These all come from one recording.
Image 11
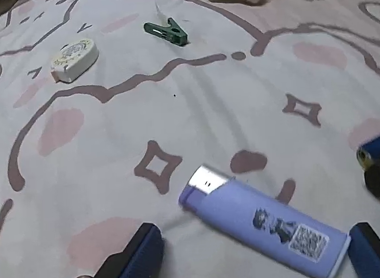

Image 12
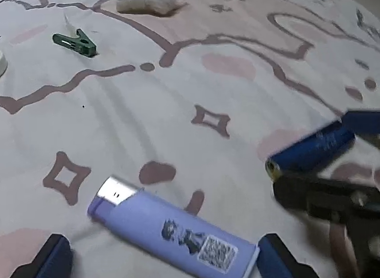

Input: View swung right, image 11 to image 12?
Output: yes
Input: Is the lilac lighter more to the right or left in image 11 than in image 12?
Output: right
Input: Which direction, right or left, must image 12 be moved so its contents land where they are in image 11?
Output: right
